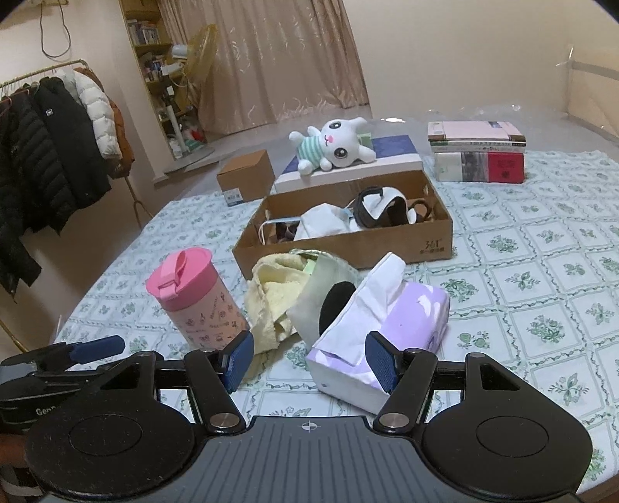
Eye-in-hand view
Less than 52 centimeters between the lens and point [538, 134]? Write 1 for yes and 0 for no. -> 0
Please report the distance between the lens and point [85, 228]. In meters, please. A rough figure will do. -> Roughly 1.26 meters.
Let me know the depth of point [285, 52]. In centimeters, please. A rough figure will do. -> Roughly 174 centimeters.
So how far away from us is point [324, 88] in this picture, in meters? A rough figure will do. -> Roughly 1.90 meters.
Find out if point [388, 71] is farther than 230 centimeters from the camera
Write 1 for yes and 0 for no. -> 0
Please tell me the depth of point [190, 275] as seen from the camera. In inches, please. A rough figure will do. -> Roughly 12 inches.
